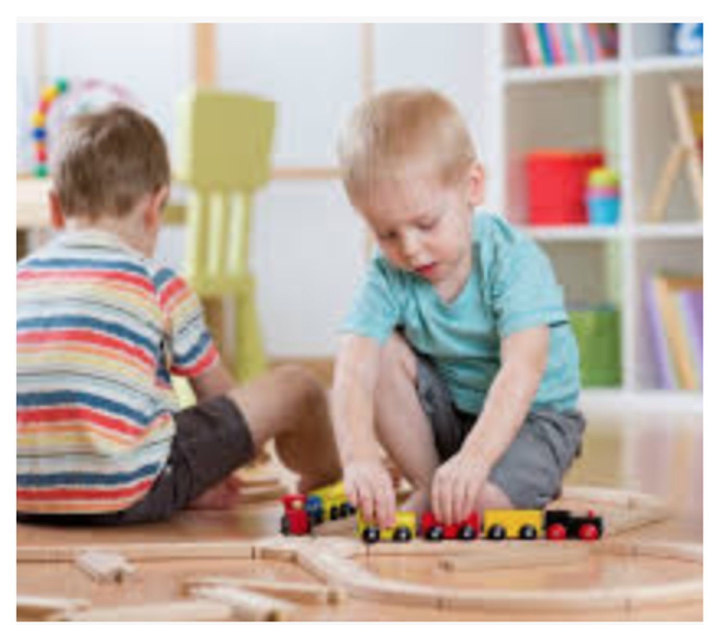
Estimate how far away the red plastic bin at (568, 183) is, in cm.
472.8
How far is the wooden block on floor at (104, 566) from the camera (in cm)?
261.7
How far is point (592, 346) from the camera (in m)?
4.656
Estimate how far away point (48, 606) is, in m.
2.457
